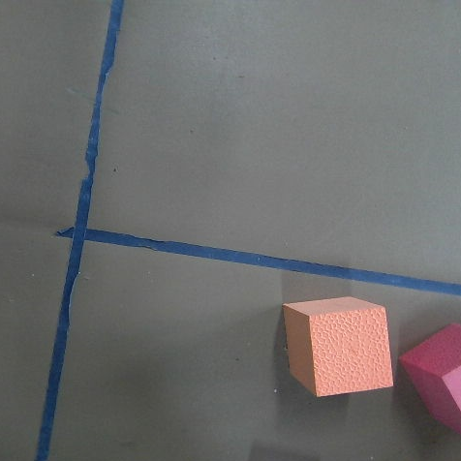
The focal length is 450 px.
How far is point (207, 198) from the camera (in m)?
0.384
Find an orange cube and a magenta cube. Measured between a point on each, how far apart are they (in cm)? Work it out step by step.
Orange cube: pixel (337, 336), depth: about 32.9 cm
Magenta cube: pixel (448, 367), depth: about 34.4 cm
Gap across the image: about 9.5 cm
Depth gap = 34.4 - 32.9 = 1.5 cm
Distance = sqrt(gap across the image^2 + depth gap^2) = sqrt(9.5^2 + 1.5^2) = 9.6 cm
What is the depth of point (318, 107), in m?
0.392
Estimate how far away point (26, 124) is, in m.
0.373
